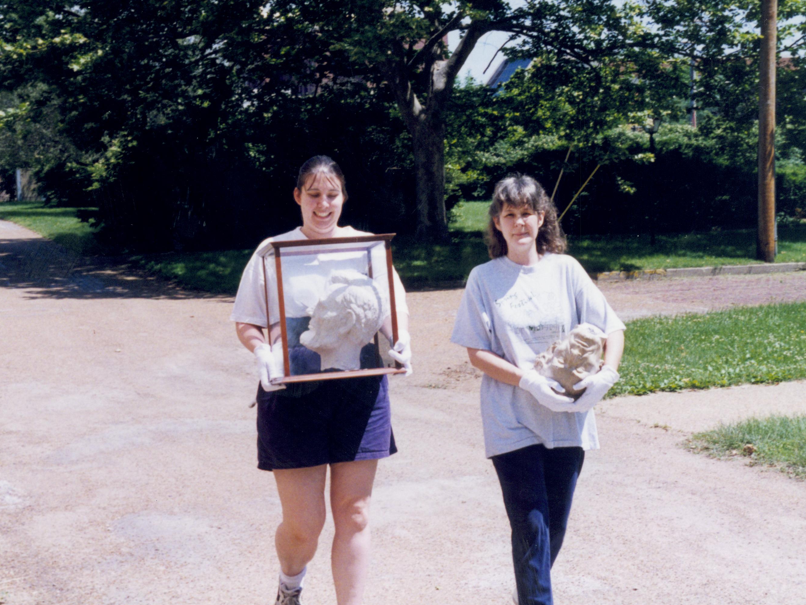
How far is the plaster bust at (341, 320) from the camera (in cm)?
313.5
